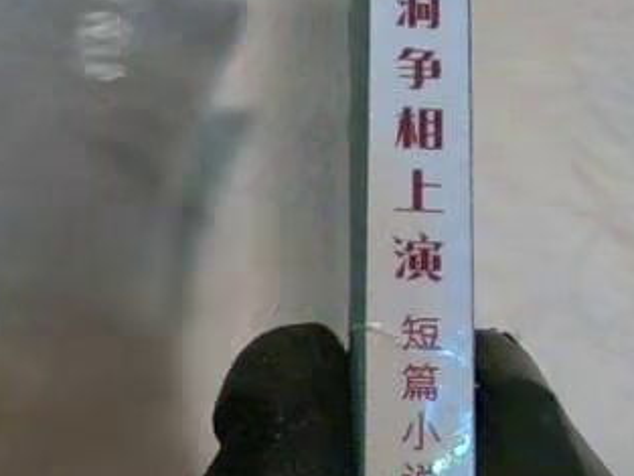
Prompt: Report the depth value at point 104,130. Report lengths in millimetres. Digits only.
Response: 353

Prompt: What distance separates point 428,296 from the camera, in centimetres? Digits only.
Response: 7.5

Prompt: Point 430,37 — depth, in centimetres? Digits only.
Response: 8.4

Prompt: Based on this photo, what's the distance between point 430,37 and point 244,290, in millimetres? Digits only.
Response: 349

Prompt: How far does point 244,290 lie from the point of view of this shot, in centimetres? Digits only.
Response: 42.6

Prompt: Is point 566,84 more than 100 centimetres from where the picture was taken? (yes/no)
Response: no

